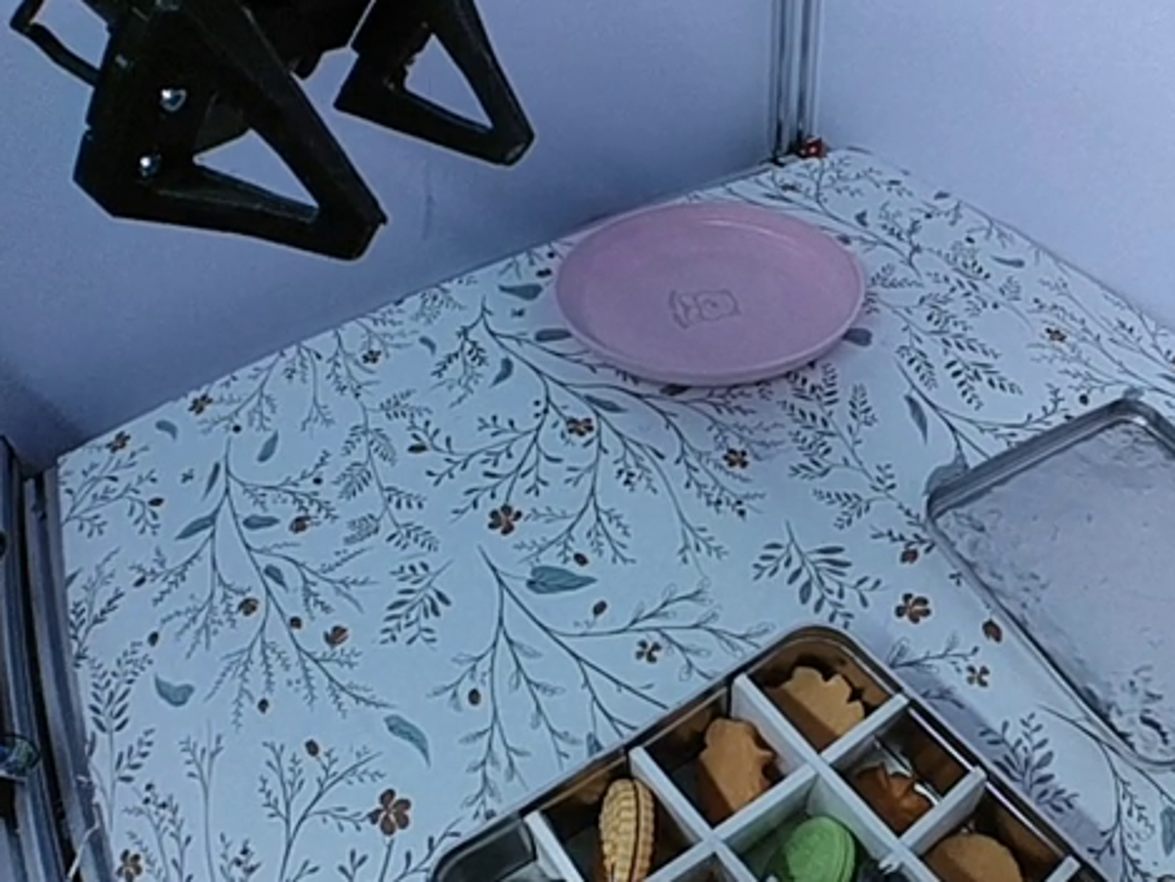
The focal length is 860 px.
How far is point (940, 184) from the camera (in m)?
0.679
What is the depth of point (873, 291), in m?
0.570
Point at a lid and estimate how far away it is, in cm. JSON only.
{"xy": [1153, 587], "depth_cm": 38.8}
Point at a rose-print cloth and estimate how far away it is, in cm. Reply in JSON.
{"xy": [397, 570], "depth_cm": 40.4}
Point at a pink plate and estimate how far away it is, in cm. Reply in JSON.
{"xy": [710, 291], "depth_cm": 55.9}
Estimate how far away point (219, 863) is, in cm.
29.3
